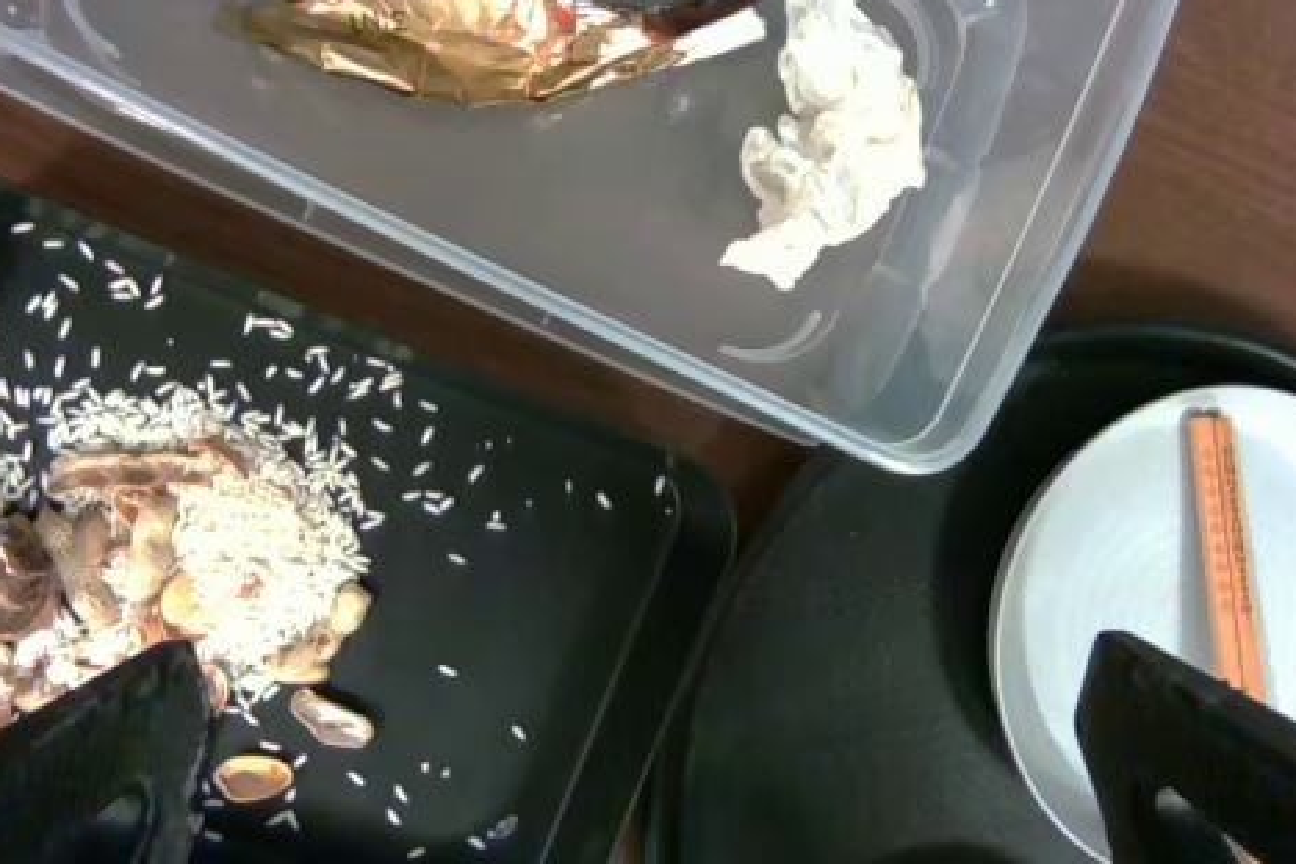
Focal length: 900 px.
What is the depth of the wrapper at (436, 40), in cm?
28.5
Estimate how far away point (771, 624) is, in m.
0.325
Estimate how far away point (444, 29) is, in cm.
27.9
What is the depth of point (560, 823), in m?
0.313
